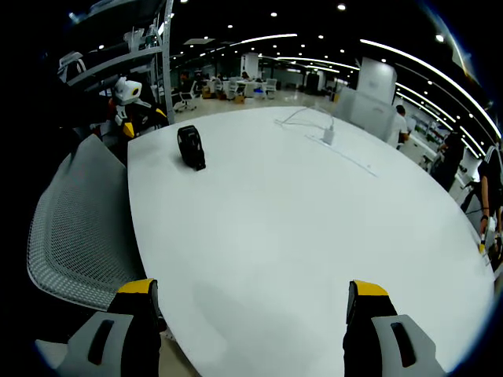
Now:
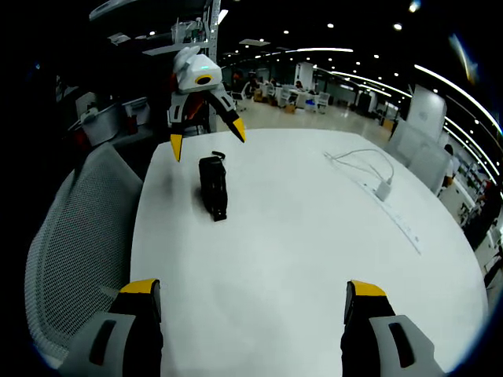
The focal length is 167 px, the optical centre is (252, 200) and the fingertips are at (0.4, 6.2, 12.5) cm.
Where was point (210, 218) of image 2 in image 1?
[192, 170]
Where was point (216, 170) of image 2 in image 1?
[193, 132]
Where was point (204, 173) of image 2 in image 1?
[184, 137]
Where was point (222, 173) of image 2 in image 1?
[197, 135]
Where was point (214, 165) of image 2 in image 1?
[190, 129]
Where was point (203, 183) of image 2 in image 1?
[183, 146]
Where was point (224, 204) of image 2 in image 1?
[202, 157]
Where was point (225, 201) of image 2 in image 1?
[203, 155]
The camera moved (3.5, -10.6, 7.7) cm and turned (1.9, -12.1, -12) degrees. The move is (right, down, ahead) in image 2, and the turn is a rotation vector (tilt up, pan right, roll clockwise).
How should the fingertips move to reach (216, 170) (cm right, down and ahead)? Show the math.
Match in image 1: (193, 132)
Lens distortion: too large to triangulate
Depth by eye ≈ 28.9 cm
Right of the camera ≈ -6.5 cm
Down from the camera ≈ -5.4 cm
Offset = (right, down, depth) − fingertips = (-6.5, -5.4, 28.9) − (0.4, 6.2, 12.5) = (-6.9, -11.6, 16.4) cm
Between the fingers? no
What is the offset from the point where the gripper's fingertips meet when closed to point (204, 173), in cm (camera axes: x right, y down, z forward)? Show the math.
Match in image 1: (184, 137)
Lens distortion: too large to triangulate
Depth by eye ≈ 29.0 cm
Right of the camera ≈ -8.7 cm
Down from the camera ≈ -4.9 cm
Offset = (right, down, depth) − fingertips = (-8.7, -4.9, 29.0) − (0.4, 6.2, 12.5) = (-9.1, -11.1, 16.5) cm
Between the fingers? no
